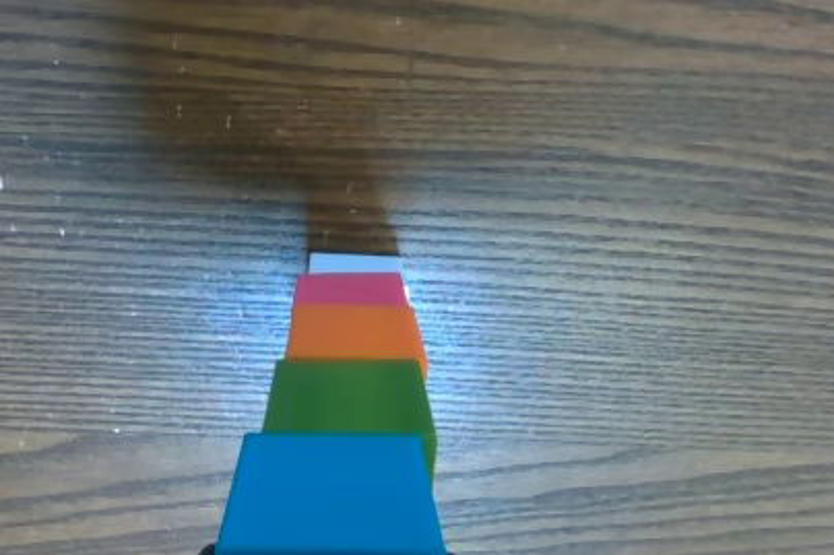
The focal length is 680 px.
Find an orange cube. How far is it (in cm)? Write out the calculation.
Position in the image: (337, 331)
Opposite edges: (292, 326), (421, 341)
Size in the image = sqrt((421 - 292)^2 + (341 - 326)^2) = 130 px
Real size ≈ 2.5 cm
Distance from the camera = focal length * real size / size in the image = 680 * 2.5 / 130 = 13.1 cm
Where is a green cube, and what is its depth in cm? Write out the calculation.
Position in the image: (333, 395)
Opposite edges: (273, 380), (429, 418)
Size in the image = sqrt((429 - 273)^2 + (418 - 380)^2) = 161 px
Real size ≈ 2.7 cm
Distance from the camera = focal length * real size / size in the image = 680 * 2.7 / 161 = 11.4 cm
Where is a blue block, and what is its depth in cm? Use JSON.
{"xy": [333, 543], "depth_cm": 7.9}
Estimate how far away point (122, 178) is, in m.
0.182
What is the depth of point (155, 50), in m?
0.169
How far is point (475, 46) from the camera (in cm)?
16.7
